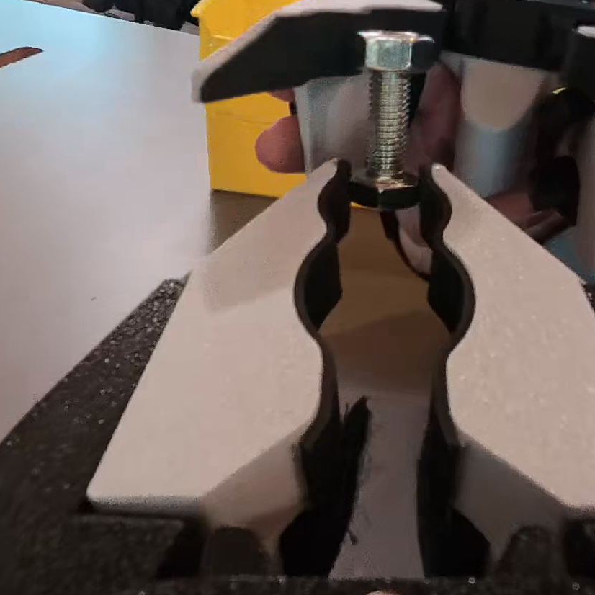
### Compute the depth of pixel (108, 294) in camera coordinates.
approx. 268 millimeters

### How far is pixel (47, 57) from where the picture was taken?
approx. 512 millimeters

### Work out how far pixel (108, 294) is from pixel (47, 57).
approx. 346 millimeters

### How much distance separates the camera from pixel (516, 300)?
approx. 88 millimeters

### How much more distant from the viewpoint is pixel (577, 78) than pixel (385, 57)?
approx. 22 millimeters

